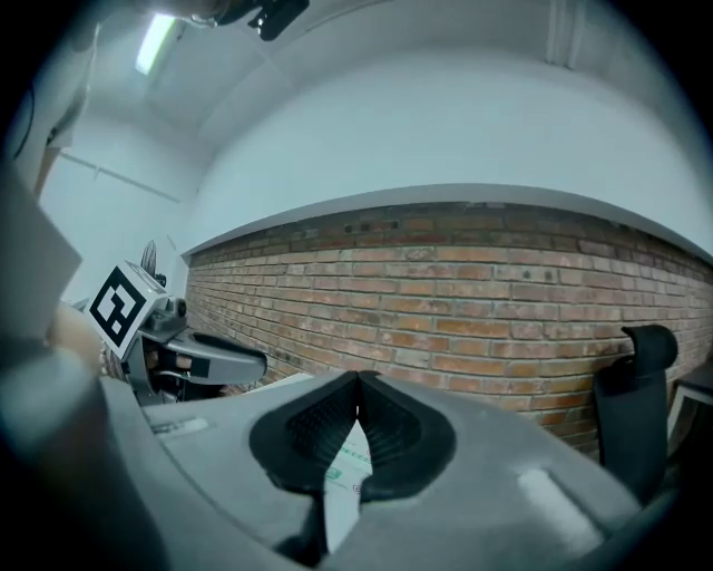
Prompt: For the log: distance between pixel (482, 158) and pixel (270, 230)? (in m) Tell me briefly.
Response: Roughly 1.063 m in a straight line.

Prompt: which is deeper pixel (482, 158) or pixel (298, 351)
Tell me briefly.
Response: I think pixel (298, 351).

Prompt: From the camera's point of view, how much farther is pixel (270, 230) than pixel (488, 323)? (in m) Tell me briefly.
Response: Roughly 0.474 m.

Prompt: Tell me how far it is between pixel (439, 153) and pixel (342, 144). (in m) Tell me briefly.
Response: About 0.414 m apart.

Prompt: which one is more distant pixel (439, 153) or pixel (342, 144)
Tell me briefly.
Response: Farther: pixel (342, 144)

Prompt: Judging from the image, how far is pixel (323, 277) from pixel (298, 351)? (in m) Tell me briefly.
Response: 0.355 m

